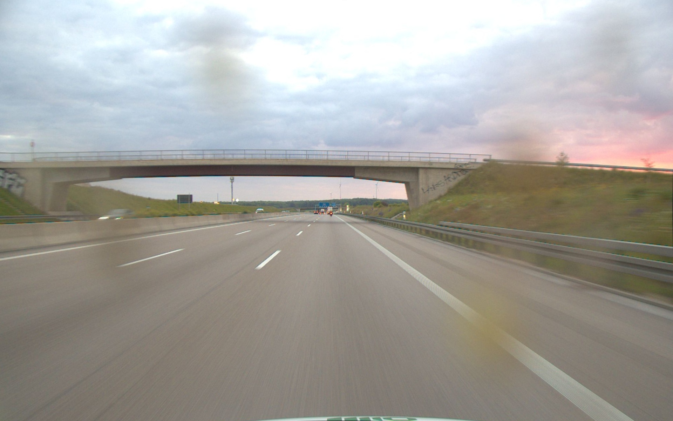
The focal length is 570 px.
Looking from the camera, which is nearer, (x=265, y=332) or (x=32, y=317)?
(x=265, y=332)

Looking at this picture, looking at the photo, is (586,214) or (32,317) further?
(586,214)

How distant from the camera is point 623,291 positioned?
10643 mm

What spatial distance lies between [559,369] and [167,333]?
14.5ft

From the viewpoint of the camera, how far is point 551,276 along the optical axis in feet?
44.3

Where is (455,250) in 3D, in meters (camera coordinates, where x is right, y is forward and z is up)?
(4.35, 21.67, -1.59)

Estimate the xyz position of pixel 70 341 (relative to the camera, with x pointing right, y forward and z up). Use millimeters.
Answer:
(-3092, 6450, -1458)

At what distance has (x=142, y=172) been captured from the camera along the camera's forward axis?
67.2m

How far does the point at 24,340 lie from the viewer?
21.2ft

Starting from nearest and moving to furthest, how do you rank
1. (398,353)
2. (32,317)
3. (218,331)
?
(398,353), (218,331), (32,317)

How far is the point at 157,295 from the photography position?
9.90 m

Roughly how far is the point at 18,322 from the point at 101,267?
6.93m

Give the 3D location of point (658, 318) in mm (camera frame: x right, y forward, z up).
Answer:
(4573, 8183, -1534)

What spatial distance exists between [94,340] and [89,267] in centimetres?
853

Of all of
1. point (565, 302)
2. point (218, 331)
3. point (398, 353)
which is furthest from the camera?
point (565, 302)

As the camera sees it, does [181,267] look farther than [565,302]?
Yes

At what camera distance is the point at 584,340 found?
6.73 m

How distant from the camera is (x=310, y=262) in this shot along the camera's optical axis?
16.1 meters

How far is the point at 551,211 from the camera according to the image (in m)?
26.9

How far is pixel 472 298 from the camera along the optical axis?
9.90 metres

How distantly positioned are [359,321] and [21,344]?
4116 millimetres

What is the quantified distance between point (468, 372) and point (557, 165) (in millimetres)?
60596

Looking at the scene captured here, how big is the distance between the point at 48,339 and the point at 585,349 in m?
6.11
